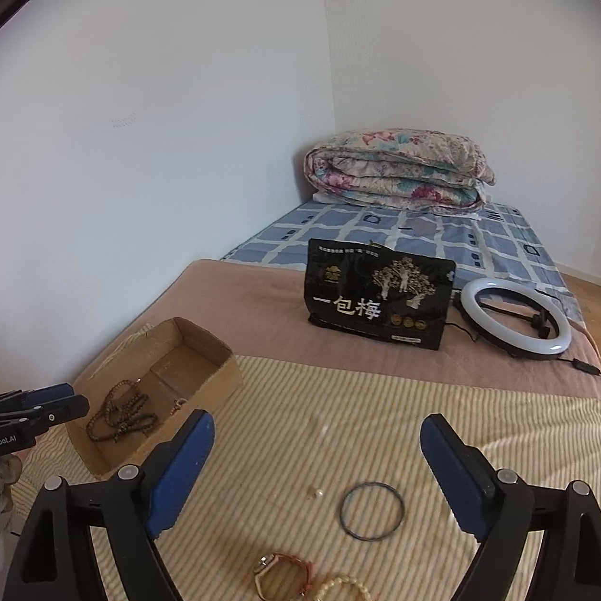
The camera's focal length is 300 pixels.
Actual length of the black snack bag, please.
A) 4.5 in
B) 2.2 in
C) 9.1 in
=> C) 9.1 in
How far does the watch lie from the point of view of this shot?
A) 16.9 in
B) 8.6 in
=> B) 8.6 in
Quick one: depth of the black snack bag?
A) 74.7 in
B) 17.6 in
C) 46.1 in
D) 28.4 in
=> B) 17.6 in
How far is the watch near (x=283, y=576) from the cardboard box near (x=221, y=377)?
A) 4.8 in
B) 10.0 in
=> B) 10.0 in
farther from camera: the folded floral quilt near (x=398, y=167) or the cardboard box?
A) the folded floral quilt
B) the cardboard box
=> A) the folded floral quilt
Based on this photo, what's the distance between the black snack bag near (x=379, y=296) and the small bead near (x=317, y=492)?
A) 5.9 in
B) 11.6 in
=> B) 11.6 in
